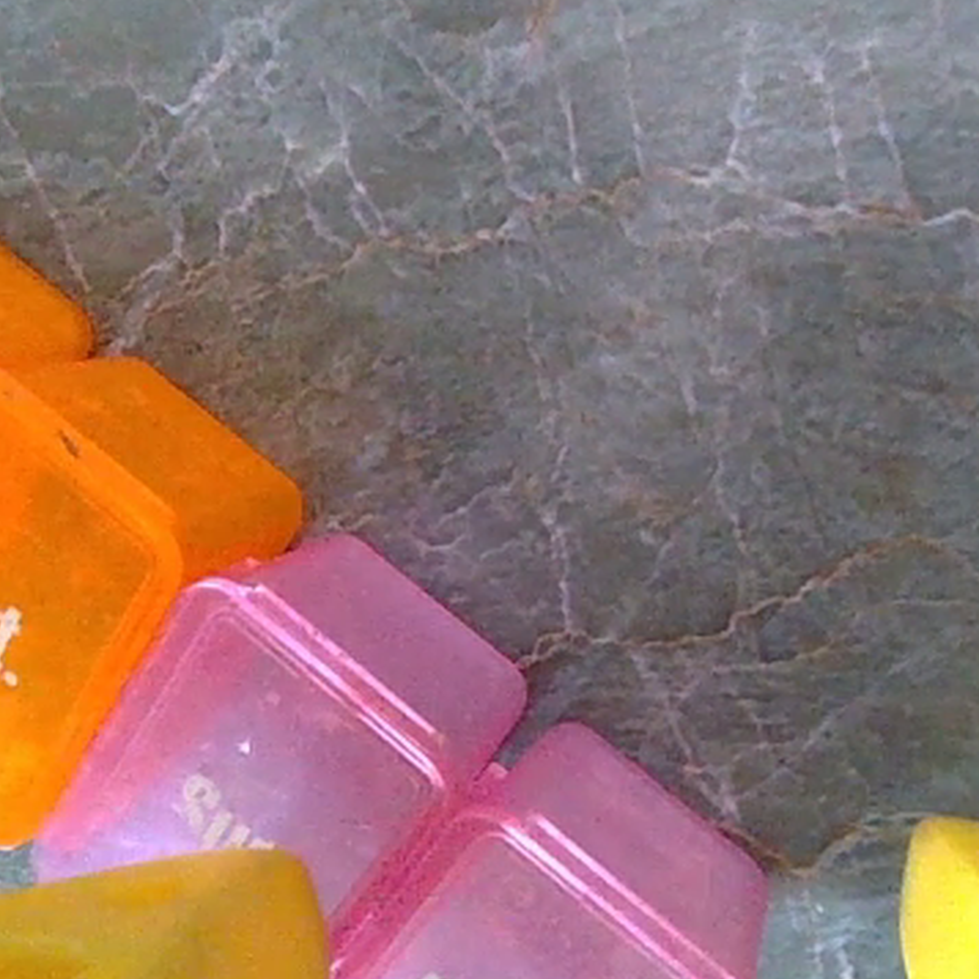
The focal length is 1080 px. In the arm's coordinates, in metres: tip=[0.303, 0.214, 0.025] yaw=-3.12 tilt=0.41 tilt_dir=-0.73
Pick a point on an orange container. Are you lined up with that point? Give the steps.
Orange container: at (47, 505)
Spot straight below the gripper: (596, 871)
Error right in the image: about -0.044 m
Error up in the image: about 0.033 m
Image right, in the arm's axes = (cos(yaw), sin(yaw)) = (cos(-3.12), sin(-3.12)) = (-1.000, -0.022)
Image up, in the arm's axes = (-sin(yaw), cos(yaw)) = (0.022, -1.000)
Move = error right * image right + error up * image up = -0.044 * (-1.000, -0.022) + 0.033 * (0.022, -1.000) = (0.045, -0.032) m
New position = tip + move = (0.303, 0.214) + (0.045, -0.032) = (0.348, 0.182) m
Length of the move = sqrt(0.045^2 + (-0.032)^2) = 0.055 m
Lined up (within 0.02 m)? 0.055 >= 0.02, so no
